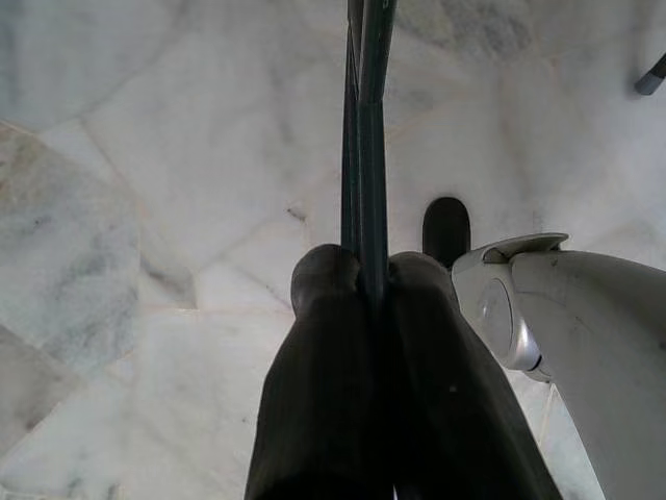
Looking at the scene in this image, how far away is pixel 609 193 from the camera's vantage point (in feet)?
1.953

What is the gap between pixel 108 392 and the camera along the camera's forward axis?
28.22 inches

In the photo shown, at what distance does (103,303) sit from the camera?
0.694 m

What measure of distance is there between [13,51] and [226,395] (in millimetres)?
643

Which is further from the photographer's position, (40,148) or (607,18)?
(40,148)

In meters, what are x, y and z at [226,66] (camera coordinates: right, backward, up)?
(-0.167, -0.628, 0.275)

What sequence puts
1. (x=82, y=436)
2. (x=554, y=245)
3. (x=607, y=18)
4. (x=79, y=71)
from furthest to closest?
(x=82, y=436) > (x=79, y=71) > (x=607, y=18) > (x=554, y=245)

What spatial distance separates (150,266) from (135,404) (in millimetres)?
244

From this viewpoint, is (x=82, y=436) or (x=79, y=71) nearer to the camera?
(x=79, y=71)

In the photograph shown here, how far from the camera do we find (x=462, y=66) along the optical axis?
1.944 feet

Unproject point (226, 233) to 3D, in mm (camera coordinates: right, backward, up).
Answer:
(-174, -657, 25)

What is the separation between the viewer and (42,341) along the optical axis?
0.720 meters

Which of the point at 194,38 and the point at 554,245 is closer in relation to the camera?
the point at 554,245

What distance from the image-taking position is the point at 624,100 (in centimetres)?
57.8

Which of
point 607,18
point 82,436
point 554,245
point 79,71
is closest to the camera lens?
point 554,245

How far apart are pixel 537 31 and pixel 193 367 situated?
72.0 centimetres

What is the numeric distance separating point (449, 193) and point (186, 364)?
1.628 ft

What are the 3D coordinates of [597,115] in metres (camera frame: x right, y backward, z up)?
(0.362, -0.584, 0.188)

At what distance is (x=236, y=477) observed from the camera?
0.710 metres

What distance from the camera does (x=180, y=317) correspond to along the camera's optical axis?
2.234ft

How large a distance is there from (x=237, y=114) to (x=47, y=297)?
45.1cm

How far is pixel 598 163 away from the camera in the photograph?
0.591 metres

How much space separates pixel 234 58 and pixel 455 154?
356 mm
